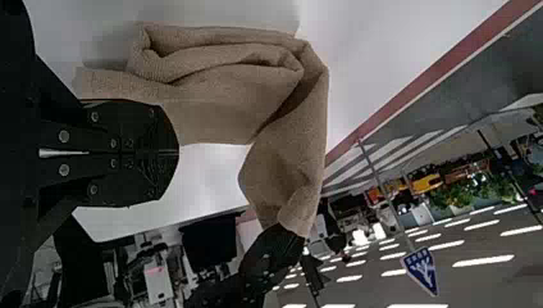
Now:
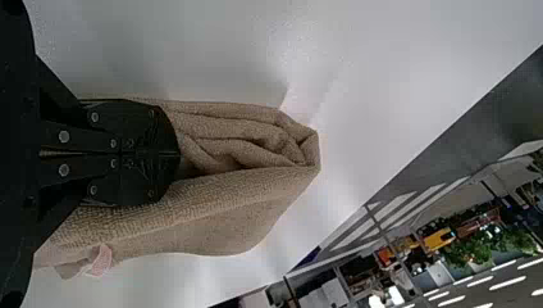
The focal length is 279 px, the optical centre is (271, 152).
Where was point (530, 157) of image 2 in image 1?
[532, 109]
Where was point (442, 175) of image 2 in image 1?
[440, 121]
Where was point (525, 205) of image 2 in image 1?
[514, 156]
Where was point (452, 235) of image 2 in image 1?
[440, 180]
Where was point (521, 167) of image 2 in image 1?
[521, 119]
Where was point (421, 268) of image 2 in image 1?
[406, 209]
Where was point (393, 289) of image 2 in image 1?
[377, 225]
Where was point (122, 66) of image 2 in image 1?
out of view
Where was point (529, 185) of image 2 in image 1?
[525, 138]
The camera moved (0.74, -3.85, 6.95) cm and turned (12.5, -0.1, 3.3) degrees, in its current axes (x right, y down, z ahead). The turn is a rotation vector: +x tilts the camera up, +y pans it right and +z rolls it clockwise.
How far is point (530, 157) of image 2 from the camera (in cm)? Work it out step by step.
Match in image 1: (532, 109)
Lens distortion: small
Without the rotation = (532, 109) rotated by (-12.5, 0.1, -3.3) degrees = (528, 155)
Parallax in x = 528 - 530 = -2 px, too small to triangulate
Estimated depth: about 620.3 cm
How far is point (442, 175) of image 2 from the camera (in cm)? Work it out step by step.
Match in image 1: (440, 121)
Lens distortion: small
Without the rotation = (440, 121) rotated by (-12.5, 0.1, -3.3) degrees = (440, 172)
Parallax in y = 172 - 175 = -3 px, too small to triangulate
Estimated depth: about 447.2 cm
